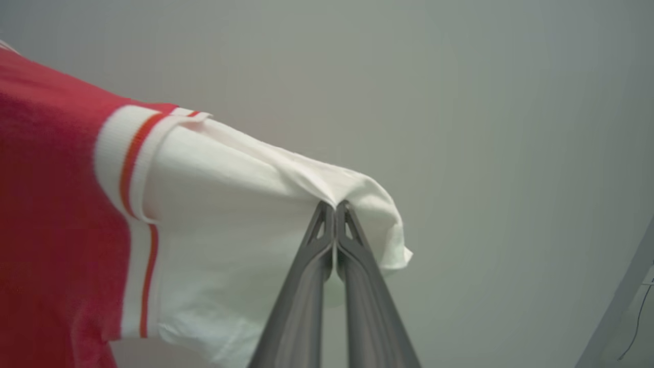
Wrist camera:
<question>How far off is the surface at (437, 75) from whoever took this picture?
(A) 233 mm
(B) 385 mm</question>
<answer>A</answer>
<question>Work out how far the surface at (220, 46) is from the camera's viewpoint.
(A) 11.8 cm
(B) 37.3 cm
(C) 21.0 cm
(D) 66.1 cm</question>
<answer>C</answer>
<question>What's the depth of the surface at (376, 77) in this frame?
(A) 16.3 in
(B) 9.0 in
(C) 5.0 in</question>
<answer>B</answer>
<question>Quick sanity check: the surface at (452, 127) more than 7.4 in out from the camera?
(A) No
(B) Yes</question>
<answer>B</answer>
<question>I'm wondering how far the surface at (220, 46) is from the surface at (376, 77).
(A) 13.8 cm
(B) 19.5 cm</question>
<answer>A</answer>
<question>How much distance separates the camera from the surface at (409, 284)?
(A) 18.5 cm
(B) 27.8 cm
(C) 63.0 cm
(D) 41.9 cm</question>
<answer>B</answer>
